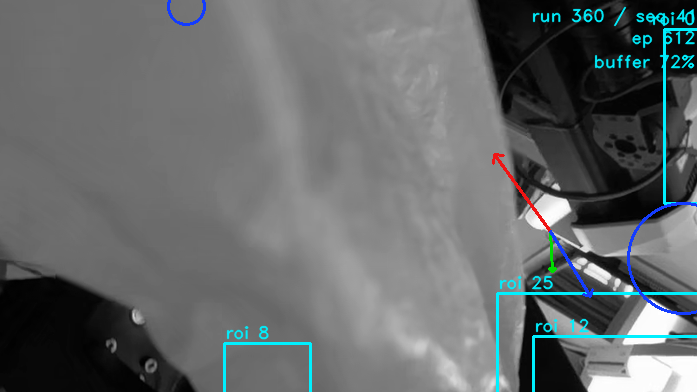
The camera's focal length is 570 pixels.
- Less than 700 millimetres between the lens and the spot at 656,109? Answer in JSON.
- {"answer": true}
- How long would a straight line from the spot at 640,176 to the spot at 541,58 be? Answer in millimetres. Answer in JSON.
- {"answer_mm": 137}
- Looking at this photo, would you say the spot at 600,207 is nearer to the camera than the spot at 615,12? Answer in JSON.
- {"answer": false}
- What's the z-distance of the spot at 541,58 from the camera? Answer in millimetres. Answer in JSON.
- {"answer_mm": 381}
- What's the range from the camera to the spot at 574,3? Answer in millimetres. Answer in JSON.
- {"answer_mm": 334}
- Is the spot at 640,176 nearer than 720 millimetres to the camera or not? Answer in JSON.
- {"answer": true}
